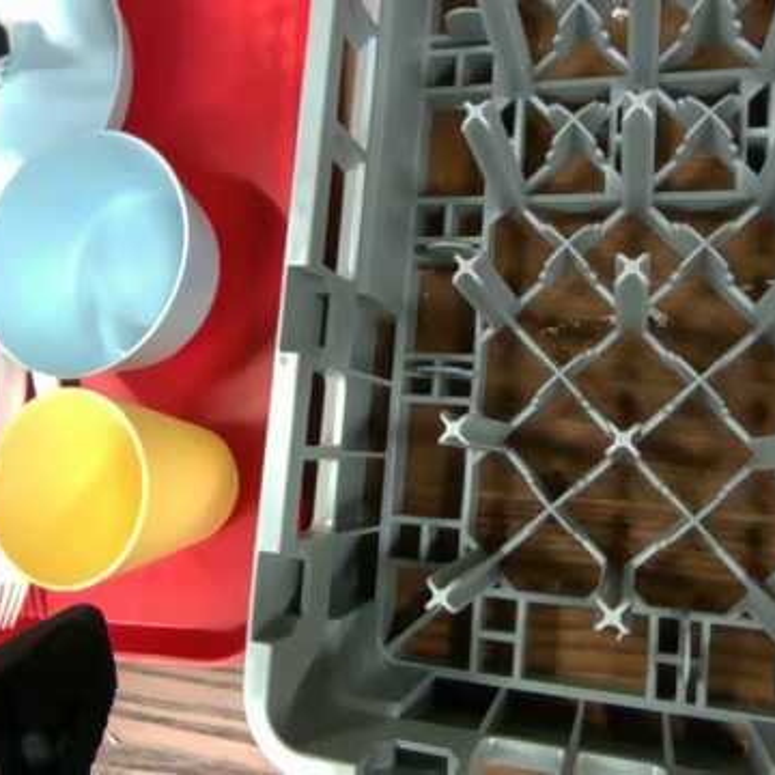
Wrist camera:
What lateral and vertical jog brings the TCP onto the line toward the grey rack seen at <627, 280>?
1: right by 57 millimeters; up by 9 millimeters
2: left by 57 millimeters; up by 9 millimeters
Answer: 1: right by 57 millimeters; up by 9 millimeters
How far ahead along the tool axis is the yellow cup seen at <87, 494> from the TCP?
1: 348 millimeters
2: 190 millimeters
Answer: 2: 190 millimeters
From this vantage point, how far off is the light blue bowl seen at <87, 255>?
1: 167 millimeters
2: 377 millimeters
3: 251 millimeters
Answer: 2: 377 millimeters
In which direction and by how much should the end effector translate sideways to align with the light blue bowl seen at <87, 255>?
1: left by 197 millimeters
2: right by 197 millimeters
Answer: 1: left by 197 millimeters
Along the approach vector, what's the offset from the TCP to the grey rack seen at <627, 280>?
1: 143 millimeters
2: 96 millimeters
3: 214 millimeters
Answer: 1: 143 millimeters
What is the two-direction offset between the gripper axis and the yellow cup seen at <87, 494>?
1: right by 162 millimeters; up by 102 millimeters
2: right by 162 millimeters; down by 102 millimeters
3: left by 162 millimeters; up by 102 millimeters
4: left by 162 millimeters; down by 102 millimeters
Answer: 4: left by 162 millimeters; down by 102 millimeters
